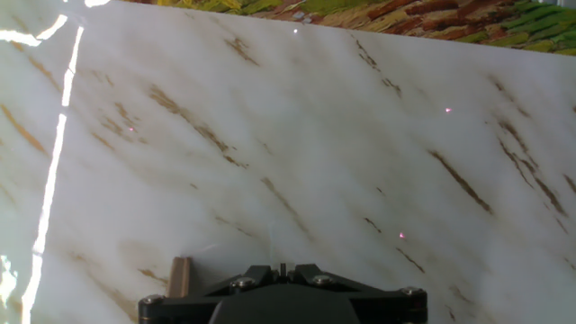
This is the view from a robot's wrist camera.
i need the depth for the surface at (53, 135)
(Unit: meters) around 0.426 m
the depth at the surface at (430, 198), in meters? around 0.422 m
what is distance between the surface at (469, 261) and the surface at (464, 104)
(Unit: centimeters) around 16.1 cm
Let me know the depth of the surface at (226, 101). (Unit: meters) around 0.426 m
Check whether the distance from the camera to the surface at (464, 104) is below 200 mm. no
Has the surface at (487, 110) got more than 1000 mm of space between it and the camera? no
